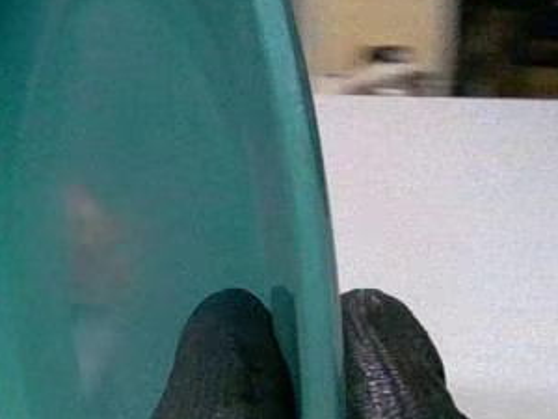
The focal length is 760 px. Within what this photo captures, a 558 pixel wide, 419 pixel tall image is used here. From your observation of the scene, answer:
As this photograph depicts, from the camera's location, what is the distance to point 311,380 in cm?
6.6

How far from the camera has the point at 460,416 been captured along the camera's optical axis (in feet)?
0.22

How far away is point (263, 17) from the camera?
0.217 feet

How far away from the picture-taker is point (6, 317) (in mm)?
197

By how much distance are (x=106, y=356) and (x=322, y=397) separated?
0.346ft

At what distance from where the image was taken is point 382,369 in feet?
0.23

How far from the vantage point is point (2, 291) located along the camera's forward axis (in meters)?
0.20

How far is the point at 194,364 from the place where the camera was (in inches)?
2.82

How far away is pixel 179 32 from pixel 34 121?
0.252 ft

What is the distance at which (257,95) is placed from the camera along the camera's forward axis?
6.8cm

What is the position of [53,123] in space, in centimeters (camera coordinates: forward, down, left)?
(17.0, -1.9, 5.1)

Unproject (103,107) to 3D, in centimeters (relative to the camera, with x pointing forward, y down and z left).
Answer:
(14.6, -2.0, 3.4)

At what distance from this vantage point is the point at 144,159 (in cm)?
13.2

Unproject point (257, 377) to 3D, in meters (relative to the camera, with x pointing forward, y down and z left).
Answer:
(0.070, 0.016, 0.002)
